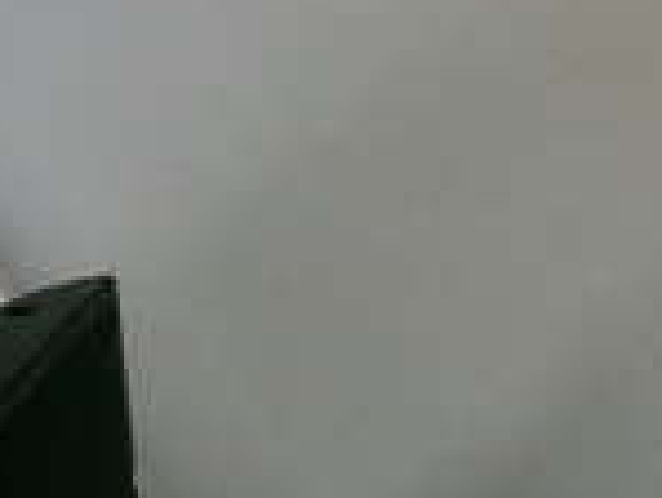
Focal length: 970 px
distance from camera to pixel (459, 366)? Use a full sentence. The camera is separated from pixel (459, 366) by 17.3 cm.
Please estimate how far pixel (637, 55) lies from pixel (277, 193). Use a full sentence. Pixel (277, 193) lies at a distance from pixel (637, 55) of about 8.2 cm.
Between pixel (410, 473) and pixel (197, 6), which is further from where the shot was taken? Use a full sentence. Of pixel (197, 6) and pixel (410, 473), the more remote from the camera is pixel (197, 6).
